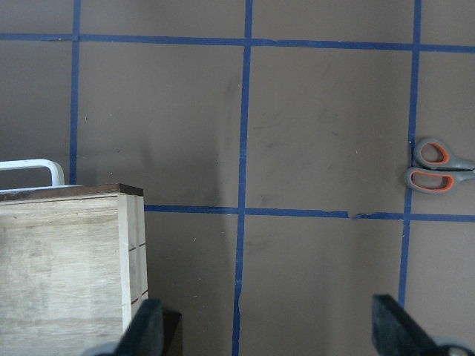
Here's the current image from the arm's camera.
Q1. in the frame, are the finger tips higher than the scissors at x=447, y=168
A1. No.

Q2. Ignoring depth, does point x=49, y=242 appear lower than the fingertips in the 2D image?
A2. No.

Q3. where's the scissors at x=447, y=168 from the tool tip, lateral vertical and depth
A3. 28.4 cm right; 3.8 cm up; 34.1 cm forward.

